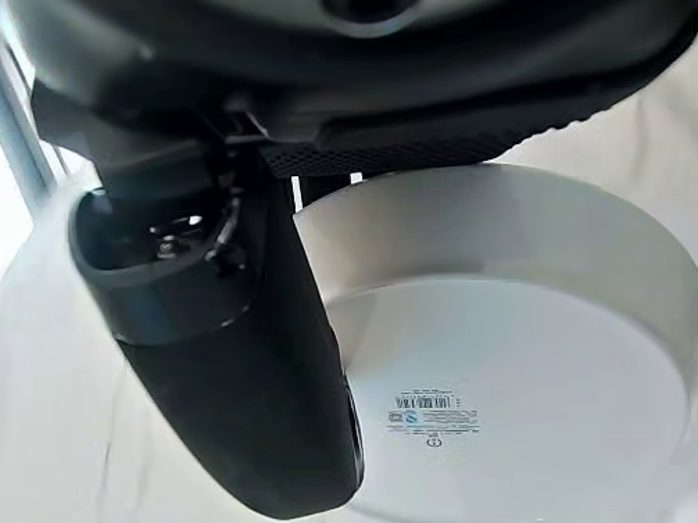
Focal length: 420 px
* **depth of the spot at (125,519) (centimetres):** 62
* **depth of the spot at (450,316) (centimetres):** 13
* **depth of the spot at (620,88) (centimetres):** 6
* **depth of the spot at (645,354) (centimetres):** 13
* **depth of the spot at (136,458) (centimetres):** 62
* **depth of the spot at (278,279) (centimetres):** 6
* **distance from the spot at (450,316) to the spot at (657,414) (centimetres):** 8
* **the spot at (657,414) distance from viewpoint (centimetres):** 14
